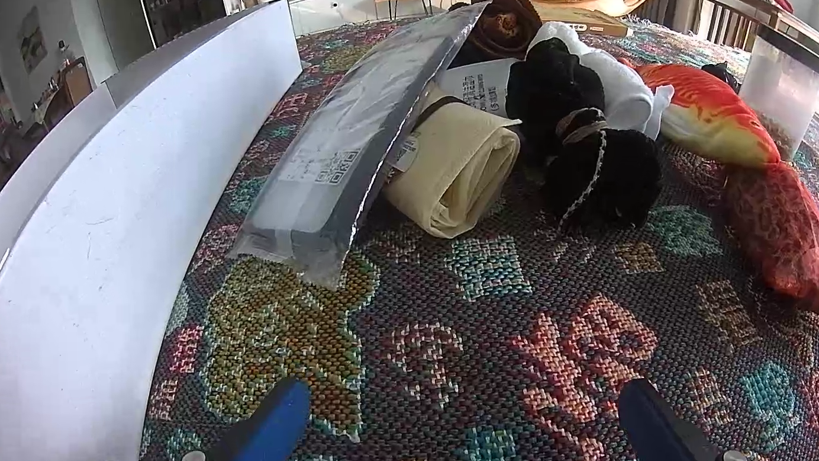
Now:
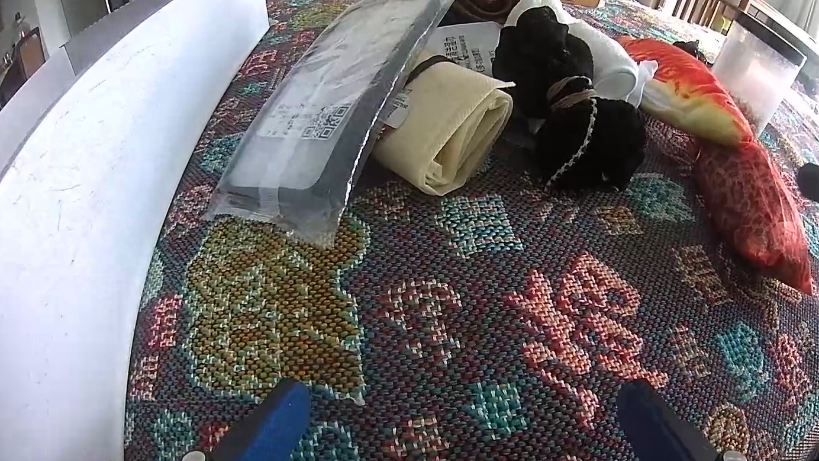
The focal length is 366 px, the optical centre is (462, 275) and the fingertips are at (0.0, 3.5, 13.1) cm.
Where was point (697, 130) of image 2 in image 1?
[722, 155]
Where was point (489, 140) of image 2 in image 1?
[498, 180]
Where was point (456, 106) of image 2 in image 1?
[461, 147]
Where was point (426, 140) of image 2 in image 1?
[432, 182]
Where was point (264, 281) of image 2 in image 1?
[277, 318]
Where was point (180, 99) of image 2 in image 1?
[208, 143]
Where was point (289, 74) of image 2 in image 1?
[310, 119]
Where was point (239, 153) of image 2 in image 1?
[262, 196]
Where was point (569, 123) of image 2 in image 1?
[579, 158]
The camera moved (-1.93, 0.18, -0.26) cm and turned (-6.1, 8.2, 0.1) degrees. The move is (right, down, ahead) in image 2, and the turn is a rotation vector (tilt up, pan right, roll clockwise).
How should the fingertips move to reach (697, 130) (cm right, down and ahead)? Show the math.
In image 1: (722, 155)
Lens distortion: too large to triangulate
Estimated depth ≈ 18.7 cm
Right of the camera ≈ 15.3 cm
Down from the camera ≈ -9.4 cm
Offset = (right, down, depth) − fingertips = (15.3, -9.4, 18.7) − (0.0, 3.5, 13.1) = (15.3, -12.9, 5.6) cm
If I closed now, would that point be between the fingertips? no
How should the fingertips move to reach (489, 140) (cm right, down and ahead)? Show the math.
In image 1: (498, 180)
Lens distortion: small
Without the rotation = (498, 180) rotated by (6.1, -8.2, -0.1) degrees = (446, 137)
Disparity in x = 446 − 489 = -43 px
Pixels from centre = 446 − 462 = -16 px
Depth = (focal length × move right − pixels from centre × move ahead) / disparity = (366 × (-1.93) − (-16) × (-0.26)) / (-43) = (-706.38 − 4.16) / (-43) = -710.54 / (-43) = 16.5 cm
Right of the camera ≈ 1.3 cm
Down from the camera ≈ -6.4 cm
Offset = (right, down, depth) − fingertips = (1.3, -6.4, 16.5) − (0.0, 3.5, 13.1) = (1.3, -9.9, 3.4) cm
If I closed now, would that point be between the fingertips? no
